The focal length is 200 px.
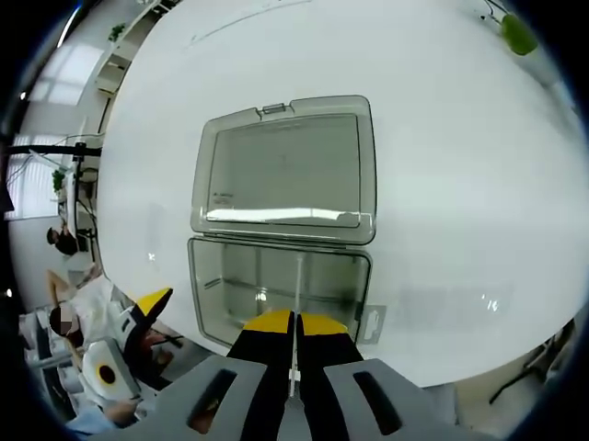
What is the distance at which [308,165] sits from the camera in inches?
5.76

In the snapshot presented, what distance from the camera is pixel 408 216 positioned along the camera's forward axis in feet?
0.478

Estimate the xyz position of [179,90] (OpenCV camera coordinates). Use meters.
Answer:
(-0.197, -0.228, 0.226)

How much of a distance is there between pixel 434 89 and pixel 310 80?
0.132 metres

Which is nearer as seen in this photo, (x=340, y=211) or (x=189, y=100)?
(x=340, y=211)

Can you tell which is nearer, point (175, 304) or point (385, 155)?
point (385, 155)

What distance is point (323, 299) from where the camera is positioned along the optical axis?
0.173 metres

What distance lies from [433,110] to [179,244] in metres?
0.336

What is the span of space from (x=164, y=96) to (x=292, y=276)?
15.07 inches

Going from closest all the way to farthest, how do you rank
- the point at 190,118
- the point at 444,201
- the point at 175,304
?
the point at 444,201
the point at 190,118
the point at 175,304

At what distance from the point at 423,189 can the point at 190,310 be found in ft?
1.067

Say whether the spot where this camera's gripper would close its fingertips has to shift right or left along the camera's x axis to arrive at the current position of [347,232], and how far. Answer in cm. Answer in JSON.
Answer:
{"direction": "right", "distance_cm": 3.2}

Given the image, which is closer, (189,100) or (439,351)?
(439,351)

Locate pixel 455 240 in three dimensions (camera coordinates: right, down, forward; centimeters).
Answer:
(14.3, 1.4, 13.1)

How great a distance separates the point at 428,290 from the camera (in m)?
0.142

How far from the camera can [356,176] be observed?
0.436 ft

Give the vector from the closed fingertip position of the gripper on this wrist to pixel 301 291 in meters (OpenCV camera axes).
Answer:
(0.002, 0.002, 0.054)

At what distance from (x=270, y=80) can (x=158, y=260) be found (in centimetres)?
30.5

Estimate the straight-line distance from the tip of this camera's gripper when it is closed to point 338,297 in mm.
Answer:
56

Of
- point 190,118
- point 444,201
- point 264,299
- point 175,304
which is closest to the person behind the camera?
point 444,201

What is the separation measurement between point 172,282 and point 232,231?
182mm

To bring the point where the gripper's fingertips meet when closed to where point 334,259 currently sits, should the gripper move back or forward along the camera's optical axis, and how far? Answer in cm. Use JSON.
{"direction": "forward", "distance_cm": 4.2}

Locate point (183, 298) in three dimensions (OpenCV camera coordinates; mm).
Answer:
(-167, 109, 241)

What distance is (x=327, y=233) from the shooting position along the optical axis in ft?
0.444

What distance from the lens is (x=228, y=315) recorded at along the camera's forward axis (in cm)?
21.2

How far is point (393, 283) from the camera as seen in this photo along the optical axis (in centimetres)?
15.3

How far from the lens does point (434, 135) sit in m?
0.130
